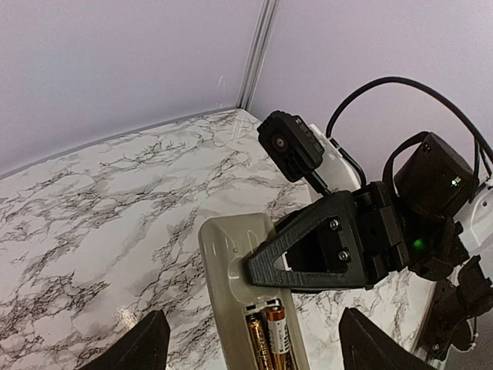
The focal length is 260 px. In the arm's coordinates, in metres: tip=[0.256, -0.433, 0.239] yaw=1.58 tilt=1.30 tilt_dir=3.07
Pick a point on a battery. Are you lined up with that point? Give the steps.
Battery: pixel (276, 315)
Where the gripper would land if lowered straight down: (232, 351)
Error right in the picture ≈ 0.021 m
Error up in the picture ≈ 0.019 m
Picture right, in the arm's axes = (cos(yaw), sin(yaw)) = (cos(1.58), sin(1.58)) = (-0.009, 1.000)
Picture up, in the arm's axes = (-sin(yaw), cos(yaw)) = (-1.000, -0.009)
Move = error right × picture right + error up × picture up = 0.021 × (-0.009, 1.000) + 0.019 × (-1.000, -0.009) = (-0.019, 0.021) m
Goal = tip + move = (0.256, -0.433) + (-0.019, 0.021) = (0.237, -0.412) m
Distance to move = √((-0.019)² + 0.021²) = 0.028 m
Lined up (within 0.02 m)? 0.028 ≥ 0.02, so no
